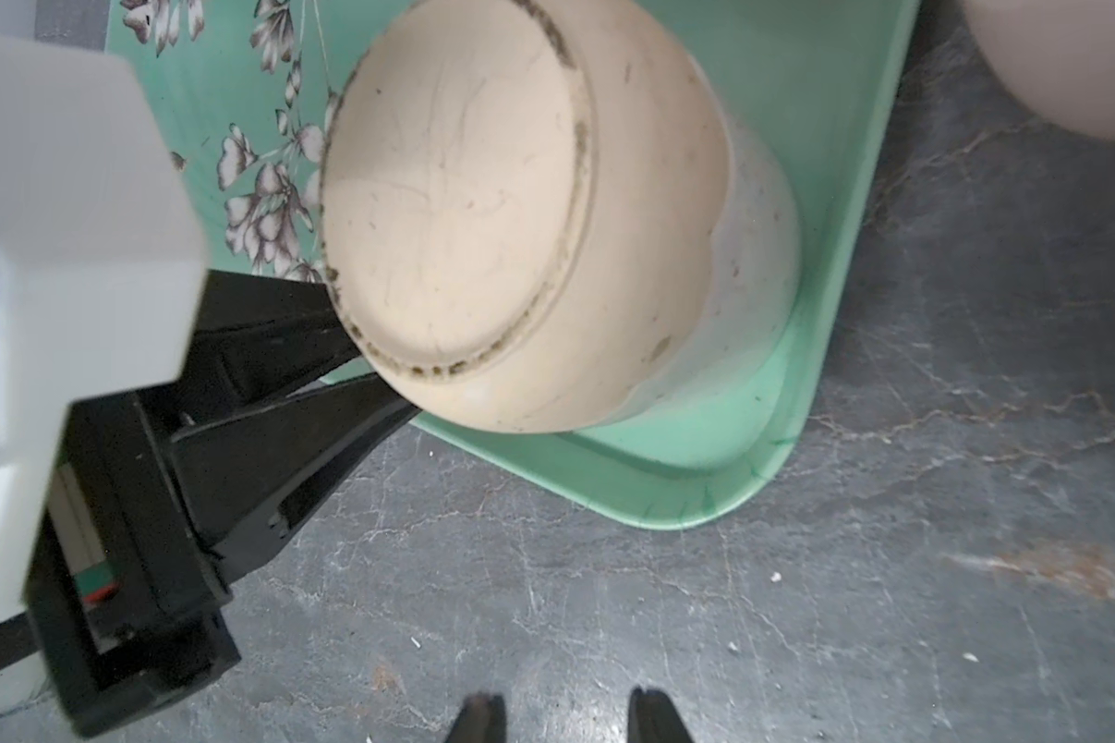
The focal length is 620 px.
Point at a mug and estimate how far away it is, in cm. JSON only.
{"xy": [563, 223], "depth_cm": 9.9}
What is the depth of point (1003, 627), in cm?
14.5
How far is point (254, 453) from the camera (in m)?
0.133
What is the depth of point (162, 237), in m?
0.067
